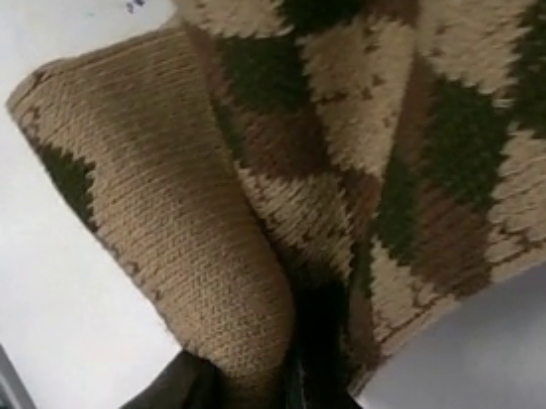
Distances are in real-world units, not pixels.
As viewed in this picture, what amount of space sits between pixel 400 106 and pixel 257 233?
30 millimetres

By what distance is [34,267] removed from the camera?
0.249 meters

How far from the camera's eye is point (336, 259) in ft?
0.406

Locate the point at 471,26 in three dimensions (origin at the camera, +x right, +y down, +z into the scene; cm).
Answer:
(2.2, -1.9, 8.6)

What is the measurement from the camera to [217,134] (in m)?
0.122

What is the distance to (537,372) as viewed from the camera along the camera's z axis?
12.6 cm

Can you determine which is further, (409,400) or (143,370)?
(143,370)

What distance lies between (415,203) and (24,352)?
0.235m

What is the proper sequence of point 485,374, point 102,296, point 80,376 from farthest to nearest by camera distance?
point 80,376
point 102,296
point 485,374

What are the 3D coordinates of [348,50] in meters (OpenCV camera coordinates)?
(0.010, -0.020, 0.106)

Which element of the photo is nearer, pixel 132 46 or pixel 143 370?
pixel 132 46

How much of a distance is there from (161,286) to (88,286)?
115 mm

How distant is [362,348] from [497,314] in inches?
1.03

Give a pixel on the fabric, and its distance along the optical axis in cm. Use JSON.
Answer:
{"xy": [509, 32], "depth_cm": 8.3}

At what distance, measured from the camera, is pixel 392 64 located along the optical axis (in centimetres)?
10.4

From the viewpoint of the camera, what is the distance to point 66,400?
0.944 feet

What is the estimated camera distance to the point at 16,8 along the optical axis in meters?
0.186

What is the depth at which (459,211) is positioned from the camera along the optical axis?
0.305ft
